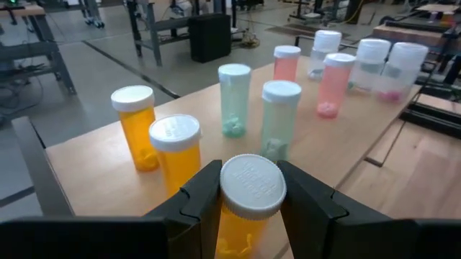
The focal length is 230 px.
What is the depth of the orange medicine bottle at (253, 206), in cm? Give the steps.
Physical size ≈ 2.1 cm
Edges: (223, 205), (278, 208)
Size in pixels = sqrt((278 - 223)^2 + (208 - 205)^2) = 55 px
Distance = focal length * physical size / size in pixels = 230 * 2.1 / 55 = 8.8 cm
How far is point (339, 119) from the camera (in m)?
0.245
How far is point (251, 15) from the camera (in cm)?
508.3
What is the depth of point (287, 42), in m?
3.899
